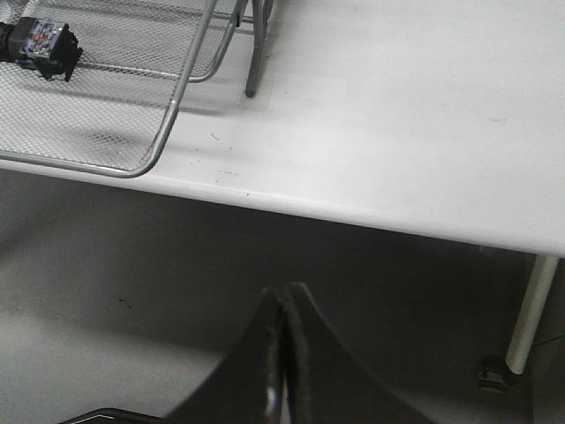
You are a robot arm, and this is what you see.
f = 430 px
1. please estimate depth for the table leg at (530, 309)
Around 85.7 cm
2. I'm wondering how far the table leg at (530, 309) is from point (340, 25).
Around 69.1 cm
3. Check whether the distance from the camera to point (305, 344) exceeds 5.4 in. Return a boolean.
False
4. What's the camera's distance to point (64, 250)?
Around 117.9 cm
